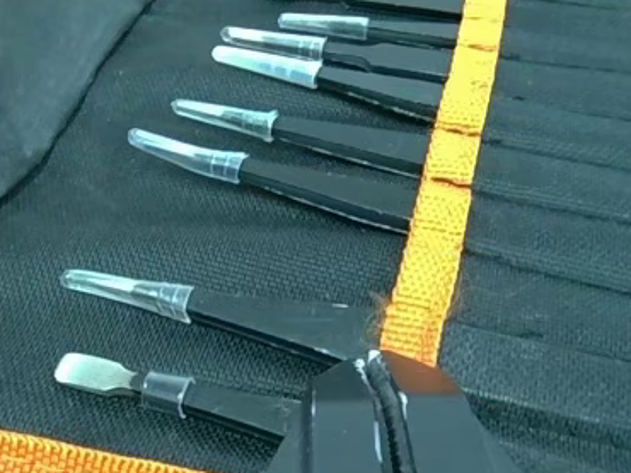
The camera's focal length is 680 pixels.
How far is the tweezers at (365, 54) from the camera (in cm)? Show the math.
Real size ≈ 5.0 cm
Edge pixels: (222, 34), (448, 67)
Size in pixels = √((448 − 222)² + (67 − 34)²) = 228 px
Distance = focal length × real size / size in pixels = 680 × 5.0 / 228 = 14.9 cm
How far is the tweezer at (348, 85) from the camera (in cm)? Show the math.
Real size ≈ 5.0 cm
Edge pixels: (214, 58), (438, 103)
Size in pixels = √((438 − 214)² + (103 − 58)²) = 228 px
Distance = focal length × real size / size in pixels = 680 × 5.0 / 228 = 14.9 cm
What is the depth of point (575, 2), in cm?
15.5
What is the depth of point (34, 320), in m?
0.11
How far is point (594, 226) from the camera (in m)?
0.12
